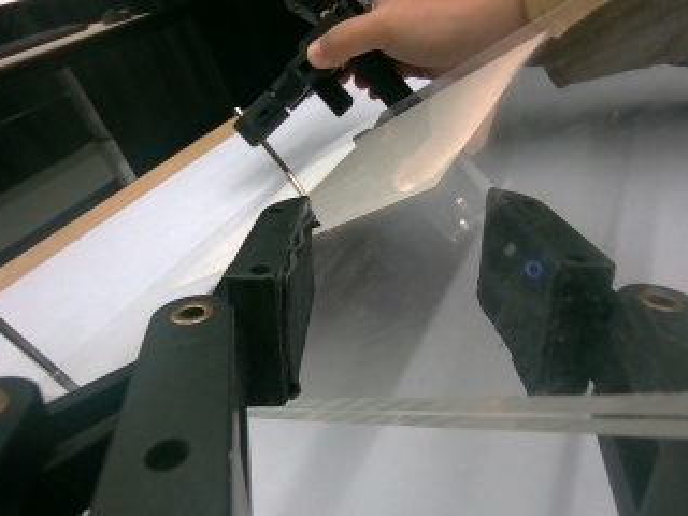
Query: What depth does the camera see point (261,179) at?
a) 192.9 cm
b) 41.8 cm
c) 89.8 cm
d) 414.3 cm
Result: b
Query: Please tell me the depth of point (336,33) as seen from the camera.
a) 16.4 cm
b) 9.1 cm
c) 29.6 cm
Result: c
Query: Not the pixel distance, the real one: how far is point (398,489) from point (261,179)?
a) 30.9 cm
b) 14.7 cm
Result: a
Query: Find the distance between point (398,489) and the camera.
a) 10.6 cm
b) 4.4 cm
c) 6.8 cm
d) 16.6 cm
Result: d
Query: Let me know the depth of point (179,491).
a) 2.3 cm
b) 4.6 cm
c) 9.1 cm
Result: b
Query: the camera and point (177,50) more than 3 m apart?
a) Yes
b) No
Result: b
